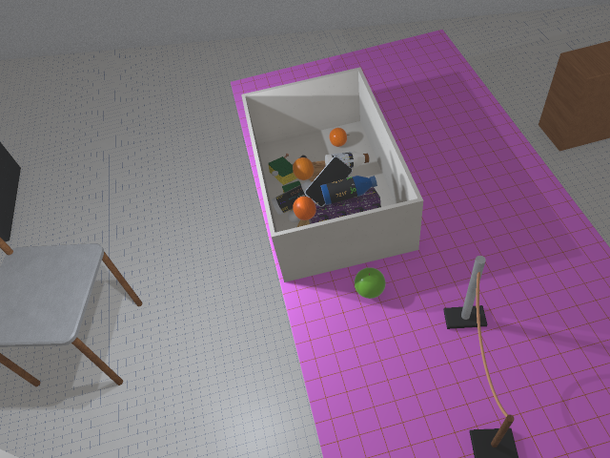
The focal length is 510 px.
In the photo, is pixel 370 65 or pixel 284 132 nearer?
pixel 284 132

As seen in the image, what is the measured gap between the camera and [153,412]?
2.11m

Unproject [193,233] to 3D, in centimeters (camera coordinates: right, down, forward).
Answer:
(-58.0, 2.2, 266.8)

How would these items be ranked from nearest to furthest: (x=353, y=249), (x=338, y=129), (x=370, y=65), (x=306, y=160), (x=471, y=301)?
(x=471, y=301), (x=353, y=249), (x=306, y=160), (x=338, y=129), (x=370, y=65)

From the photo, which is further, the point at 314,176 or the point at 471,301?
the point at 314,176

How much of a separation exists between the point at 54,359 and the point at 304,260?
152.5 centimetres

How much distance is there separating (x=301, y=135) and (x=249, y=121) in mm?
299

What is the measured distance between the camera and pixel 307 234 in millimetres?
1327

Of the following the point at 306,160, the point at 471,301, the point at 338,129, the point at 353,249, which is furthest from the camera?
the point at 338,129

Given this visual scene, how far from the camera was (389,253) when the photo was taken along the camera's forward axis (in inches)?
58.04

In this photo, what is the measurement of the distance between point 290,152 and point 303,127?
0.344 ft

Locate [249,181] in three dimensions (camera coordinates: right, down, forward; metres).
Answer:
(-0.308, -0.261, 2.843)

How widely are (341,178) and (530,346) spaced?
65.4 centimetres

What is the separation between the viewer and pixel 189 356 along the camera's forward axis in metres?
2.25

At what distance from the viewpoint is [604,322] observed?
1295 mm

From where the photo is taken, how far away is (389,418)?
1.22 metres

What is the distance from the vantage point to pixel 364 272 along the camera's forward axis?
1.38 metres

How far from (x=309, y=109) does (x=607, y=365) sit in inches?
45.37

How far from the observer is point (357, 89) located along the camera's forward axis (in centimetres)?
174.0

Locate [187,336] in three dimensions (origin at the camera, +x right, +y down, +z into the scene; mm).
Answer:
(-528, 481, 2308)

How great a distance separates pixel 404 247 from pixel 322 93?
2.003 ft

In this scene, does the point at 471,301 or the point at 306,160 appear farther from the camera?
the point at 306,160

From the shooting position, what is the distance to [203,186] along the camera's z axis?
2863mm
